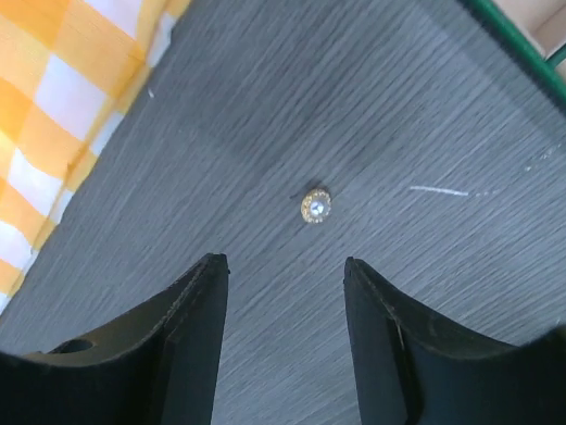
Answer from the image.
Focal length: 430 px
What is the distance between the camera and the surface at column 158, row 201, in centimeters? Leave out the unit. 20.4
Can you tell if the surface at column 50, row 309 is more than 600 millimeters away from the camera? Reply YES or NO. NO
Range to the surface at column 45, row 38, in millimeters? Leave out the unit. 163
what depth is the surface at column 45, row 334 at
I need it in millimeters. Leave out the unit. 276
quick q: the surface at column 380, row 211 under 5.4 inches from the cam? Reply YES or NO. NO
